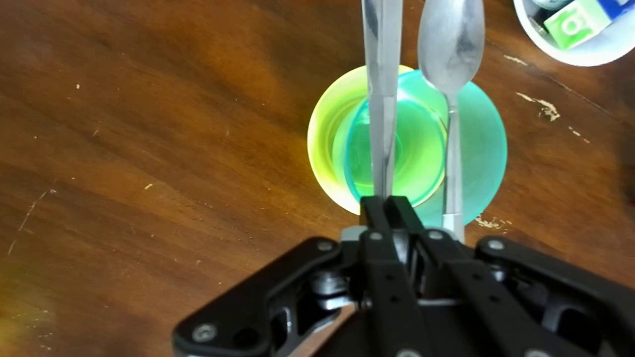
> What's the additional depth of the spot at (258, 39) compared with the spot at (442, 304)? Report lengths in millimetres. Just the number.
216
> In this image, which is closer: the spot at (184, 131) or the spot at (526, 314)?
spot at (526, 314)
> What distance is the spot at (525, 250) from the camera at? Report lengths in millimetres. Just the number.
118
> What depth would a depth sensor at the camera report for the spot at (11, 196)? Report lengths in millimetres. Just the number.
300
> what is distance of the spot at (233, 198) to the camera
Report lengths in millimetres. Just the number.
319
